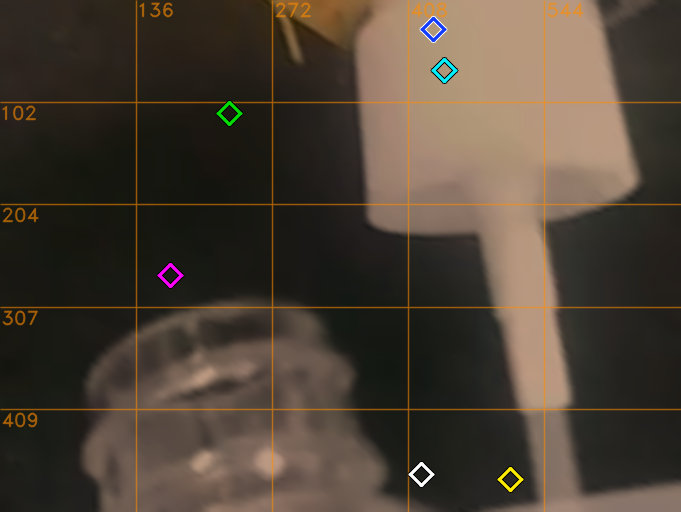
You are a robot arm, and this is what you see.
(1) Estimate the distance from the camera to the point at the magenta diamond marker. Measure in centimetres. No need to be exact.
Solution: 14 cm.
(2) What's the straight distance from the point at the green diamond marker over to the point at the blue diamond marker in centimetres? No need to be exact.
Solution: 4 cm.
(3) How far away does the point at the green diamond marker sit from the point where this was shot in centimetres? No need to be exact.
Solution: 15 cm.
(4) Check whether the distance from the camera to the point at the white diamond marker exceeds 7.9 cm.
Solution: Yep.
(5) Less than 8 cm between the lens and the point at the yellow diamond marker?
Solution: Nope.
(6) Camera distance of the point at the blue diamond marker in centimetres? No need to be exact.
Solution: 11 cm.
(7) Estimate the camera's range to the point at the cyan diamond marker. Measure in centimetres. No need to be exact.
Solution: 11 cm.
